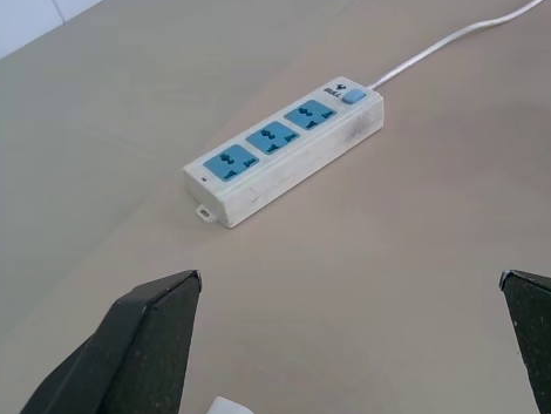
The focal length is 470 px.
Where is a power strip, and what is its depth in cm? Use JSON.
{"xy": [257, 165], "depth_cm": 34.6}
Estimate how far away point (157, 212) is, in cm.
37.0
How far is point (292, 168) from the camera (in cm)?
35.7
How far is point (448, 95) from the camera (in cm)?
42.3
